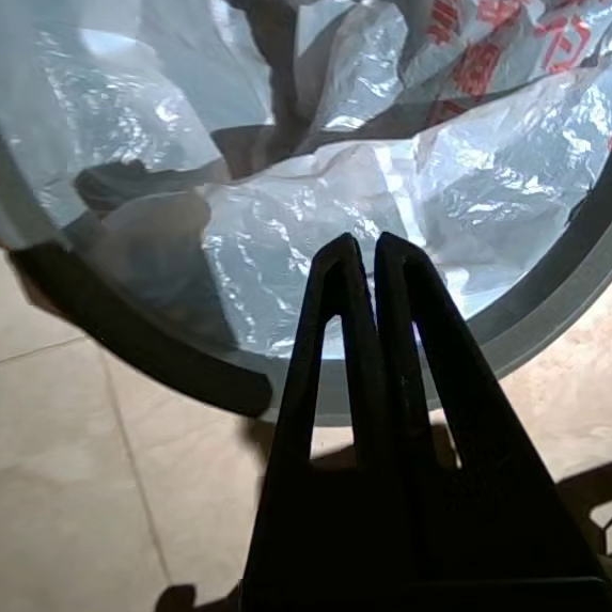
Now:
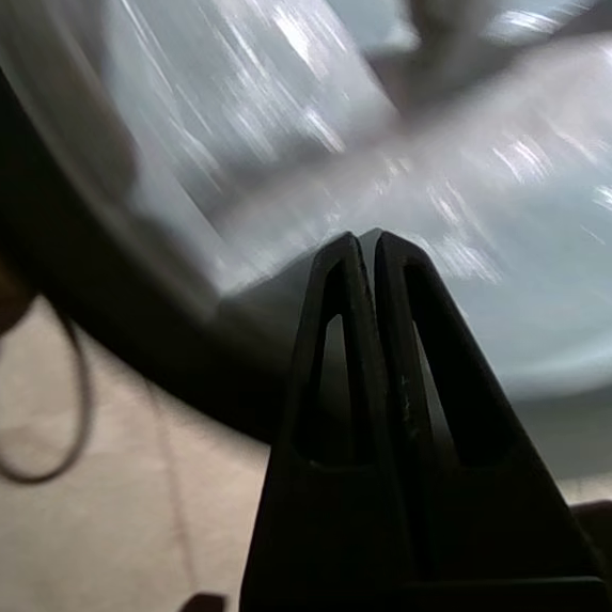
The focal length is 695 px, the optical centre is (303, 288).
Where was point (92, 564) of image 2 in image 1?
[80, 572]
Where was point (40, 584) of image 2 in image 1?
[37, 595]
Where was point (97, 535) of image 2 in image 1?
[82, 548]
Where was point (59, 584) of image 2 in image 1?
[53, 593]
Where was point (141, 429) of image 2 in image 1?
[110, 456]
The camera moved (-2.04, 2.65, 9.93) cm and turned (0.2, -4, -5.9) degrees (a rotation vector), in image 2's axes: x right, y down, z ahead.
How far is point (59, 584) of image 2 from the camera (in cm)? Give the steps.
In image 1: (53, 593)
Lens distortion: small
Without the rotation = (53, 593) rotated by (-0.2, 4, 5.9) degrees = (77, 564)
Shift in y = 564 − 584 = -20 px
Pixels from centre = 564 − 288 = 276 px
Depth = (focal length × move down − pixels from centre × move ahead) / shift = (695 × 2.65 − 276 × 9.93) / (-20) = (1841.75 − 2740.68) / (-20) = -898.93 / (-20) = 44.9 cm
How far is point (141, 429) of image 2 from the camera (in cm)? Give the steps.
In image 1: (110, 456)
Lens distortion: small
Without the rotation = (110, 456) rotated by (-0.2, 4, 5.9) degrees = (145, 438)
Shift in y = 438 − 429 = 9 px, too small to triangulate
Estimated depth ≈ 43.3 cm
